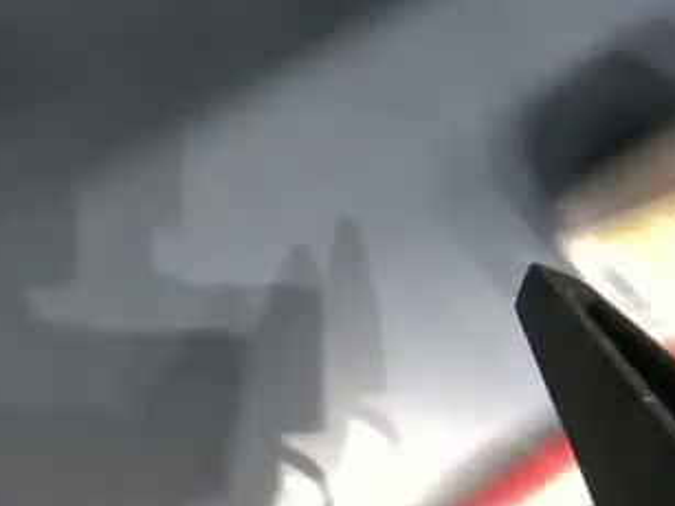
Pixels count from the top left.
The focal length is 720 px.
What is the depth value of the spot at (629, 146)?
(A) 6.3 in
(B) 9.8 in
(B)

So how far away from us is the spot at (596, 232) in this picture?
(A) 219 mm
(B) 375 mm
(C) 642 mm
(A)

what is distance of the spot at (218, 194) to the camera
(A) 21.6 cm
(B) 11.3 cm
(A)

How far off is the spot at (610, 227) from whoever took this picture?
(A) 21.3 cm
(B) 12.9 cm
(A)

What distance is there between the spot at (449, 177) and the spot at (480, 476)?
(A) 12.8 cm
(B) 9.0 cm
(B)

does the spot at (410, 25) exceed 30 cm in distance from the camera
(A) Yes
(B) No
(B)

